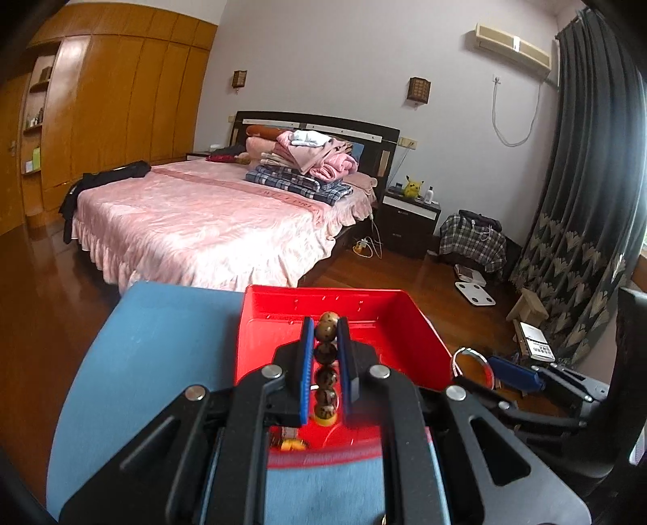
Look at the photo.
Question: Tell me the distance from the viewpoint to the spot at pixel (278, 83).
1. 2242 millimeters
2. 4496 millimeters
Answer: 1

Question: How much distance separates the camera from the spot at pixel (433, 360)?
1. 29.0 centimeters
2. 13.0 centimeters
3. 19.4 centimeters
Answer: 1

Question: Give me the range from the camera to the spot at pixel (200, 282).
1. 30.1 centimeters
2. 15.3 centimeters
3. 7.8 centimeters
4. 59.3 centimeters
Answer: 4

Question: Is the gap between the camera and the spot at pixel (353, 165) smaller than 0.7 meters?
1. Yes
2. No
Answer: 2

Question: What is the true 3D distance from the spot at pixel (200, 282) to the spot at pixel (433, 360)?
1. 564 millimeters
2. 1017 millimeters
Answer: 1

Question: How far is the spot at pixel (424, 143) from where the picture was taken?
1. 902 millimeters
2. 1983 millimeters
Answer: 2

